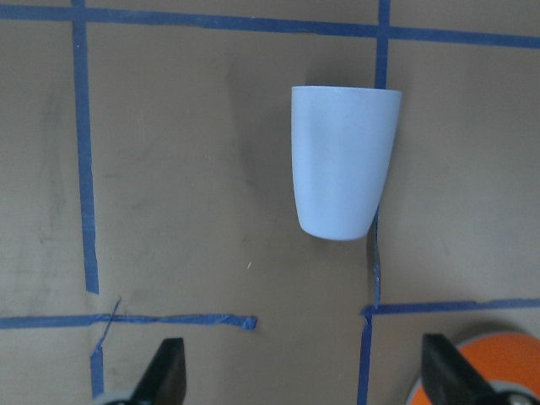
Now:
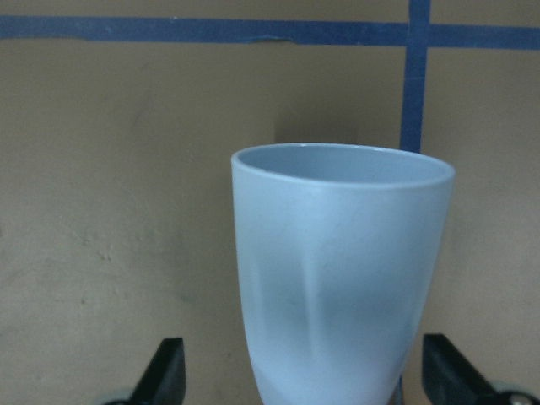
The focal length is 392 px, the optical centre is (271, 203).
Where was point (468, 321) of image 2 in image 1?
[414, 200]
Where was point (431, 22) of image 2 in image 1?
[390, 25]
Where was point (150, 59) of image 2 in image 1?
[238, 40]
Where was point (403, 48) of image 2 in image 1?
[375, 38]
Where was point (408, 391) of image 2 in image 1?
[381, 244]
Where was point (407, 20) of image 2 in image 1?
[377, 23]
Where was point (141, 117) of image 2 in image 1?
[231, 73]
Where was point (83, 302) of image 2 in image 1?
[190, 184]
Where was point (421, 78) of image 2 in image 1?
[385, 55]
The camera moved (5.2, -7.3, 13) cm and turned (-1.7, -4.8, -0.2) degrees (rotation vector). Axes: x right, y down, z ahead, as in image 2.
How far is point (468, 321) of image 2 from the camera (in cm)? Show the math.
Same point in image 1: (414, 200)
Lens distortion: small
Corrected for the turn = (414, 200) rotated by (1.7, 4.8, 0.2) degrees = (453, 189)
Disparity in y = 189 - 321 = -132 px
Pixels from centre = 189 - 203 = -14 px
Depth = (focal length × move down - pixels from centre × move ahead) / disparity = (392 × (-7.3) - (-14) × 13) / (-132) = (-2861.6 - (-182)) / (-132) = -2679.6 / (-132) = 20.3 cm
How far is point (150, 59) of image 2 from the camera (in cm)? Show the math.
Same point in image 1: (238, 40)
Lens distortion: small
Corrected for the turn = (238, 40) rotated by (1.7, 4.8, 0.2) degrees = (271, 27)
Disparity in x = 271 - 150 = 121 px
Pixels from centre = 271 - 271 = 0 px
Depth = (focal length × move right - pixels from centre × move ahead) / disparity = (392 × 5.2 - 0 × 13) / 121 = (2038.4 - 0) / 121 = 2038.4 / 121 = 16.8 cm
